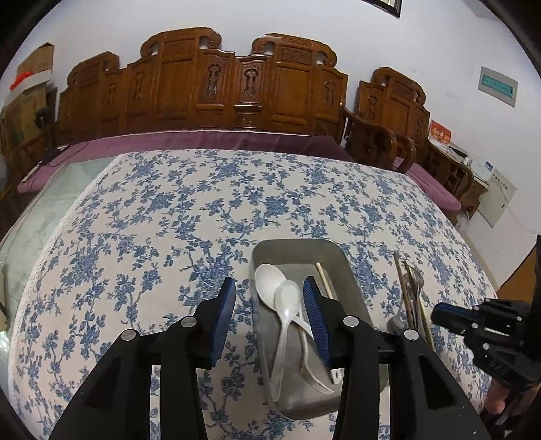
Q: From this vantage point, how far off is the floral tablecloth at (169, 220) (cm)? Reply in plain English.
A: It's about 33.4 cm away.
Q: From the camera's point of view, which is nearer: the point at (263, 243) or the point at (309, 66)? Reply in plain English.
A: I'd say the point at (263, 243).
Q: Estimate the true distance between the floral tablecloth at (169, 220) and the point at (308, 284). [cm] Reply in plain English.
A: Around 30.0 cm.
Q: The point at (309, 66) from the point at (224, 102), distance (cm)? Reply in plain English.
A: 56.2 cm or so.
